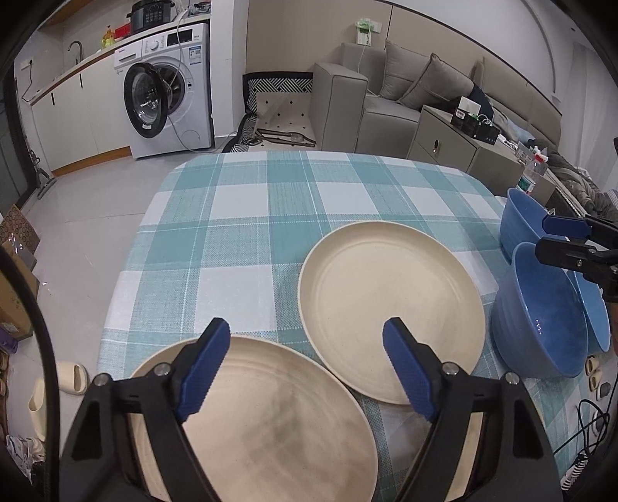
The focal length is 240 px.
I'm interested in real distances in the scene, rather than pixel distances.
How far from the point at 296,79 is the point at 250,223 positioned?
68.67 inches

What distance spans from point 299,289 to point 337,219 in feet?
0.440

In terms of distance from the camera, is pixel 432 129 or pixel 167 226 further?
pixel 432 129

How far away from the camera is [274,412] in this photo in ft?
0.489

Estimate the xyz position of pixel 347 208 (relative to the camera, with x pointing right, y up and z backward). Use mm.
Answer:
(55, 65, -316)

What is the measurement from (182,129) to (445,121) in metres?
1.405

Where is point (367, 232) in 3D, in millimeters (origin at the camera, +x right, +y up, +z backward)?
(69, 28, -263)

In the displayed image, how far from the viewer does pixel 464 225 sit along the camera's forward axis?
328 millimetres

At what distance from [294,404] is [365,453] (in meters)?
0.066

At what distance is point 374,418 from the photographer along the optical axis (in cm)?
15.4

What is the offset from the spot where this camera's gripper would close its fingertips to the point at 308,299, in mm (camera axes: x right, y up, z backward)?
(1, -3, -76)

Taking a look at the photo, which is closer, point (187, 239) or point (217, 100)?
point (187, 239)

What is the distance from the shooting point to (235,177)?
0.343 meters

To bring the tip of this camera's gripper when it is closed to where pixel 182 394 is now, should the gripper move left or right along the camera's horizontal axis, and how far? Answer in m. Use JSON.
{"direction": "left", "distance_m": 0.040}

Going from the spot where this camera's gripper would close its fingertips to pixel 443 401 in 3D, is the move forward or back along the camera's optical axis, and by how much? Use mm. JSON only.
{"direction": "back", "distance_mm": 74}

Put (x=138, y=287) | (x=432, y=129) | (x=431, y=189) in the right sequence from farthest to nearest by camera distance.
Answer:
(x=432, y=129)
(x=431, y=189)
(x=138, y=287)

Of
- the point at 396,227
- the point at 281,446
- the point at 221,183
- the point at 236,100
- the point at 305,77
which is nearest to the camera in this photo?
the point at 281,446

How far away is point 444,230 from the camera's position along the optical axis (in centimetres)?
31.3

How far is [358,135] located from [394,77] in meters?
0.655

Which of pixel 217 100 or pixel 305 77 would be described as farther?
pixel 305 77

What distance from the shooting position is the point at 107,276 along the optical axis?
2.250 feet

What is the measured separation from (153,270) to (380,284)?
24.8 centimetres

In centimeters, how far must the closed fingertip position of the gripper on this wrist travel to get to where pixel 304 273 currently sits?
8.3

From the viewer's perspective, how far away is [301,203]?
31.3 cm

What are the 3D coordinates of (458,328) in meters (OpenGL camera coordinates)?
(0.156, -0.075, -0.201)

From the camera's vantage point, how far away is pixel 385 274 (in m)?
0.250

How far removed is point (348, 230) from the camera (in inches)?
9.97
